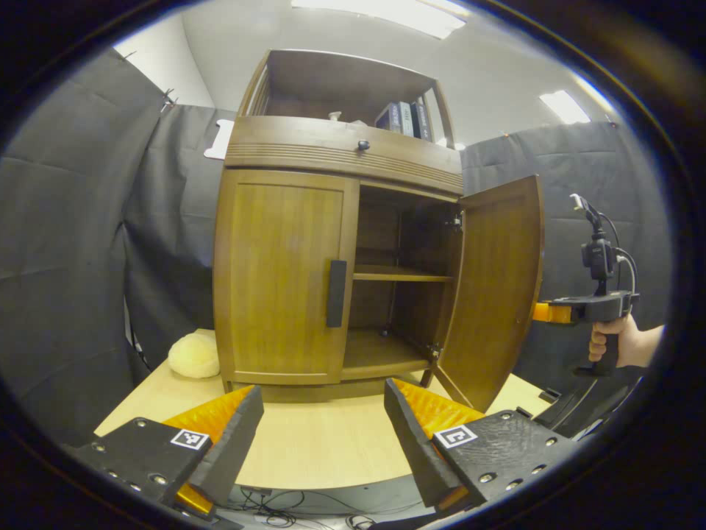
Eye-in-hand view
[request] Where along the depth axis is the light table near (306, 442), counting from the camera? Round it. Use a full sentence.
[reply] The light table near (306, 442) lies at roughly 39 centimeters from the camera.
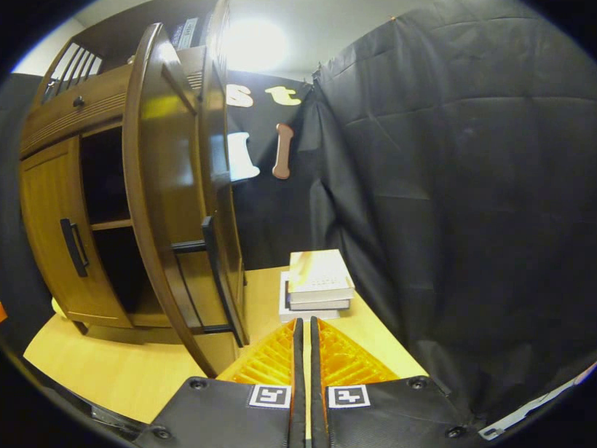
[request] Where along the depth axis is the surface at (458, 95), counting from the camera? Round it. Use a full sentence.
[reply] The surface at (458, 95) lies at roughly 50 centimeters from the camera.
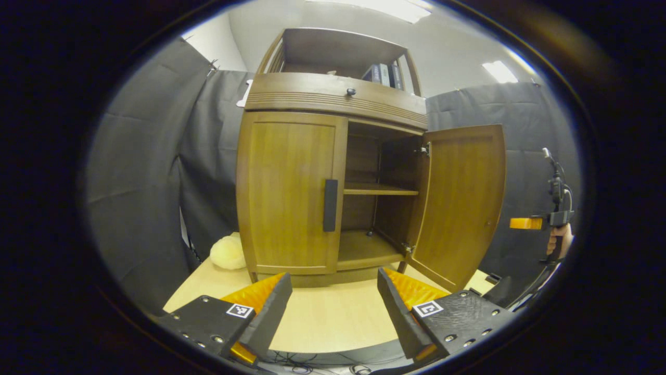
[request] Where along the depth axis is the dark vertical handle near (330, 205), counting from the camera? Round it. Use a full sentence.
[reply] The dark vertical handle near (330, 205) lies at roughly 48 centimeters from the camera.
